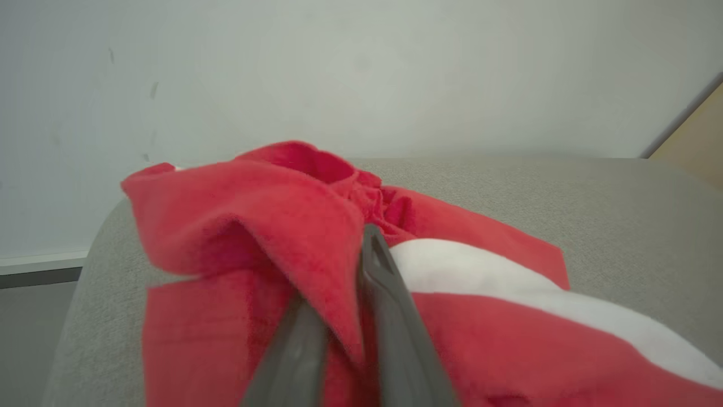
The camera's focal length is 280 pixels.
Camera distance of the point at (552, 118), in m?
Approximately 0.490 m.
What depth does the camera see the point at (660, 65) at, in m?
Approximately 0.462 m.
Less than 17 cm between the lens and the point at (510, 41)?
No.
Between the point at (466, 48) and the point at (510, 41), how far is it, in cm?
Approximately 6.5 cm.
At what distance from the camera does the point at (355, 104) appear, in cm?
Approximately 38.0 cm.
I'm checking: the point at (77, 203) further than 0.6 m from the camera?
No.
